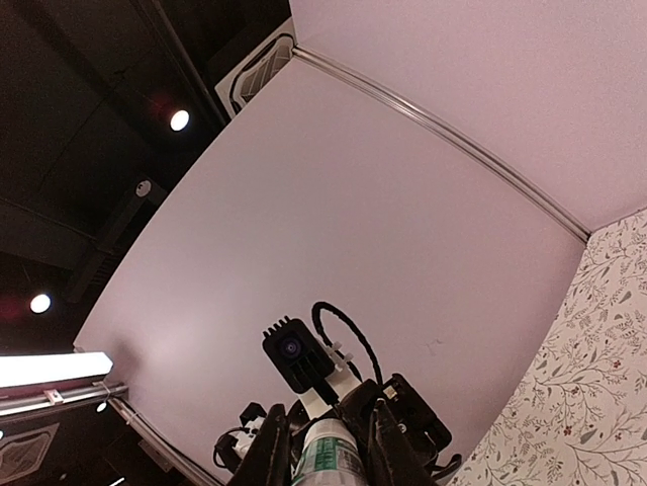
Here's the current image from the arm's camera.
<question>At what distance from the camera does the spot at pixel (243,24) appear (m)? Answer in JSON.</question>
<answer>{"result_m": 2.56}</answer>
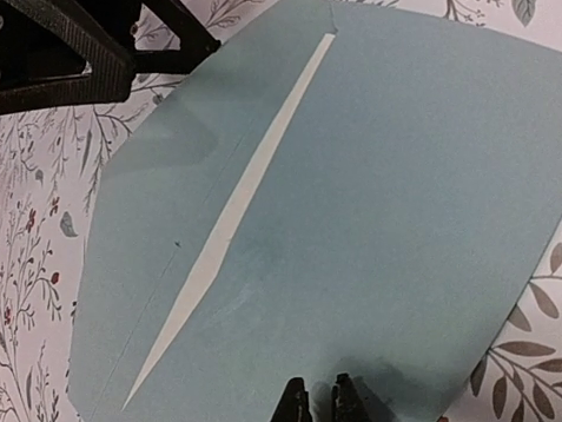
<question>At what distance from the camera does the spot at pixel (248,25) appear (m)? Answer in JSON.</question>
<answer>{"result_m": 0.17}</answer>
